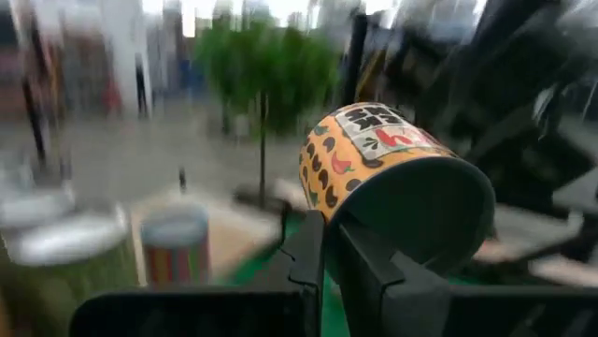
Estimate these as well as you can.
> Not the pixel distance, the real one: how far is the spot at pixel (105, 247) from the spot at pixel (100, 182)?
Around 320.5 centimeters.
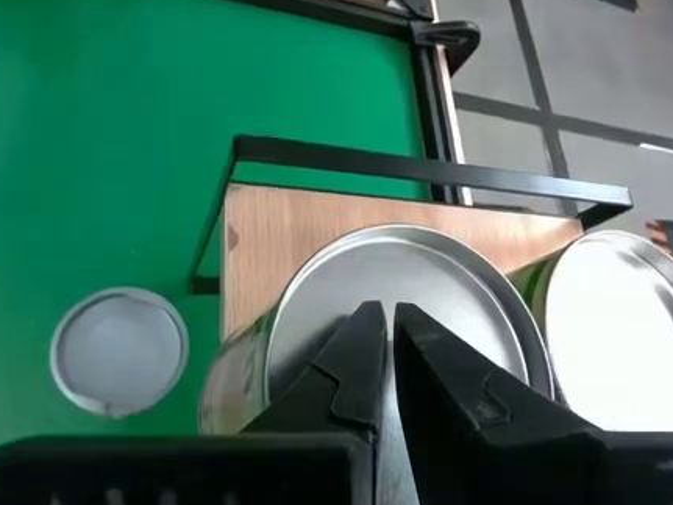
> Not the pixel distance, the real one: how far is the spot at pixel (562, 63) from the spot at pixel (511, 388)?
Around 225.9 centimeters.
